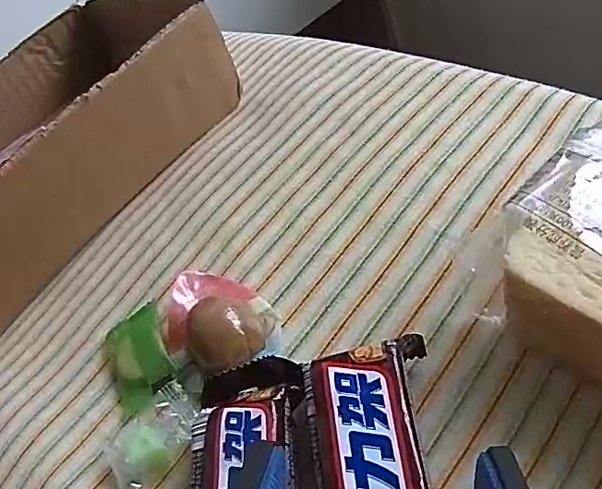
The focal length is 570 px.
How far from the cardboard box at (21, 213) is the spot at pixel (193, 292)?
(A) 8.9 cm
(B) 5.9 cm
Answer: A
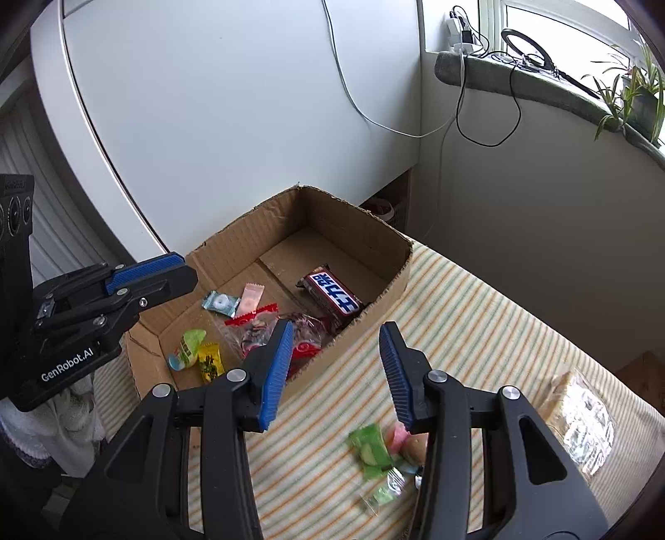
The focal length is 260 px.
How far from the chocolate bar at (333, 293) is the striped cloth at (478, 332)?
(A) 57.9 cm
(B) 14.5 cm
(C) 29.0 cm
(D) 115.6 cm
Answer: B
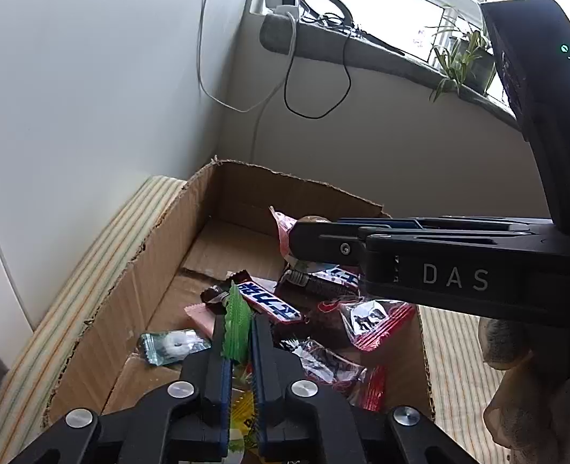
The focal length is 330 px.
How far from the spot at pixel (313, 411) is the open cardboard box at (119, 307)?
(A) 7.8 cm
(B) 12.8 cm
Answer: B
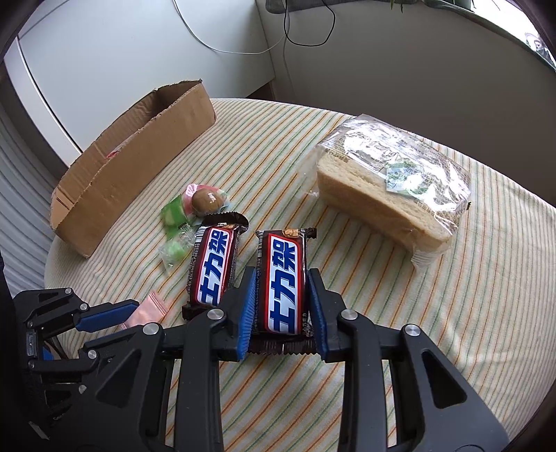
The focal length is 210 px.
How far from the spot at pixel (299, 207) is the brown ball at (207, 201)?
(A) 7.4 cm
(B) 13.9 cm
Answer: A
